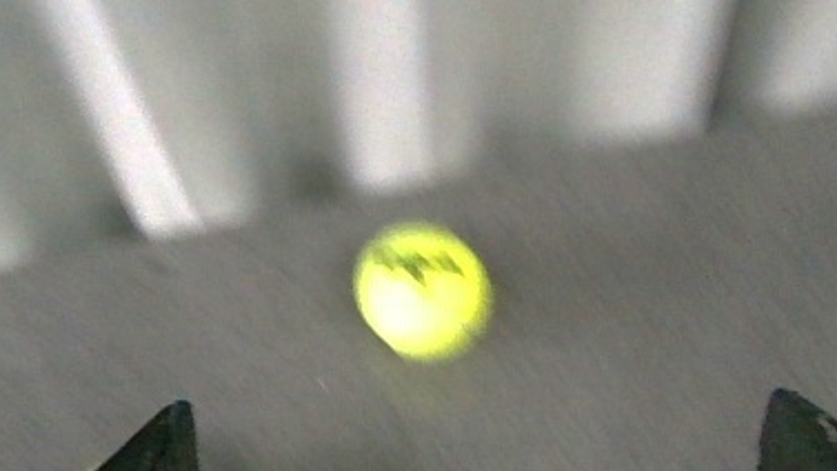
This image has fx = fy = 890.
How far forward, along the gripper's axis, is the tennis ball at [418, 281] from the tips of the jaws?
That'd be 326 millimeters.
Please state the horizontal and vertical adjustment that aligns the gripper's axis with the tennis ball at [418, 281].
Go 12 millimeters to the right and 186 millimeters down.
